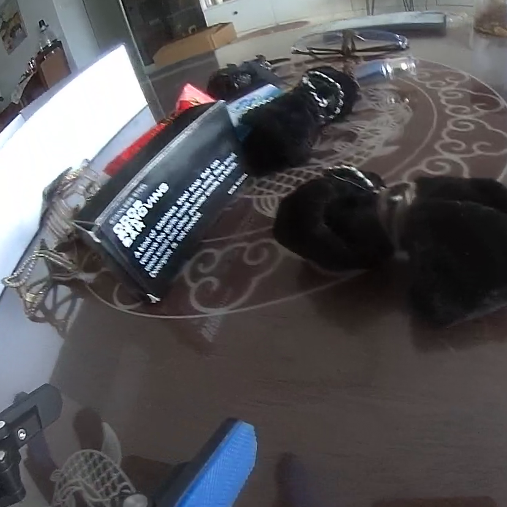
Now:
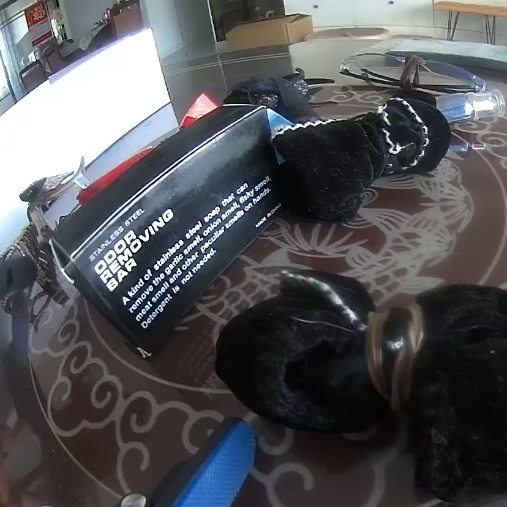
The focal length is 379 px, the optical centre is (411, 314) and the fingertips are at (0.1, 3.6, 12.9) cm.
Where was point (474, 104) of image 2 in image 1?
[390, 63]
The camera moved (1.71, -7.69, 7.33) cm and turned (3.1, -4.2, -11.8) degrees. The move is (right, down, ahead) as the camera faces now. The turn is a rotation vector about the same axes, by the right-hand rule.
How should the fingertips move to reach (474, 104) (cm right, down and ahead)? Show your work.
In image 1: (390, 63)
Lens distortion: too large to triangulate
Depth by eye ≈ 21.7 cm
Right of the camera ≈ 4.1 cm
Down from the camera ≈ -13.7 cm
Offset = (right, down, depth) − fingertips = (4.1, -13.7, 21.7) − (0.1, 3.6, 12.9) = (4.0, -17.3, 8.8) cm
Between the fingers? no
